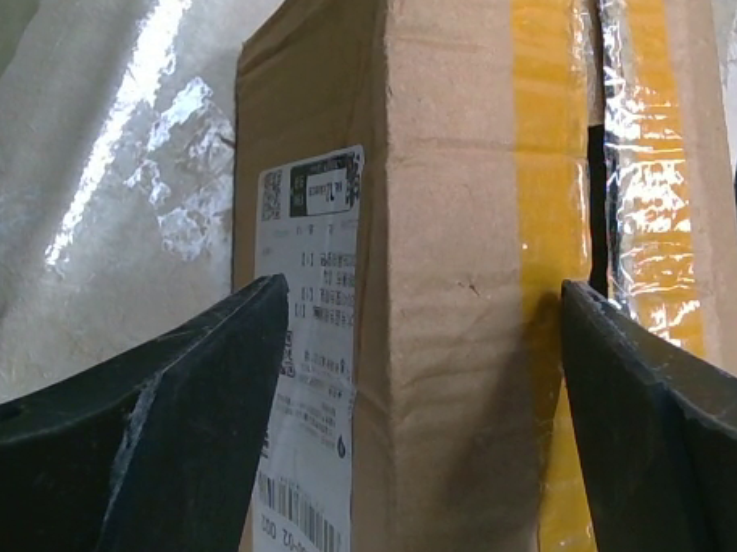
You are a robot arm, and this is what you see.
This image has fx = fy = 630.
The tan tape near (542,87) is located 5.6 cm from the end effector's fingertips.
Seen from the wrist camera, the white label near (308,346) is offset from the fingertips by 3.1 cm to the left.
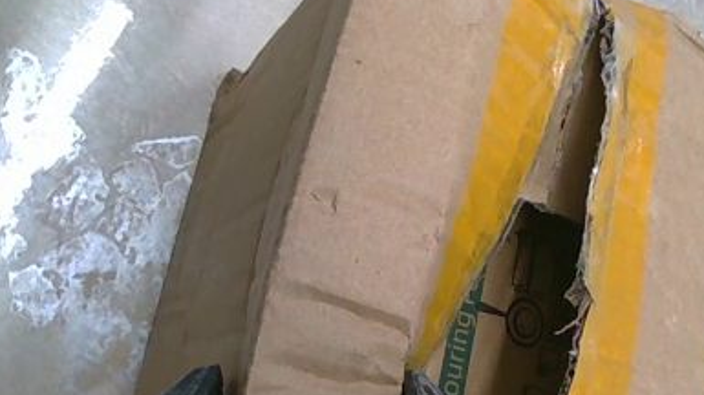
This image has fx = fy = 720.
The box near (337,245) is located 3.4 cm from the end effector's fingertips.
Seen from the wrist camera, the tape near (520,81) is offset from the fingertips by 4.7 cm to the right.
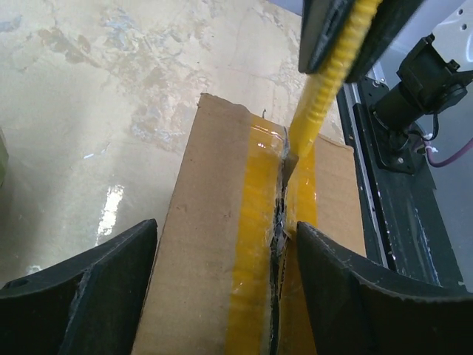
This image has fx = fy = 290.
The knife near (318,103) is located 7.5 cm from the end effector's fingertips.
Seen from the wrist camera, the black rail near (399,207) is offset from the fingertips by 23.4 cm to the right.
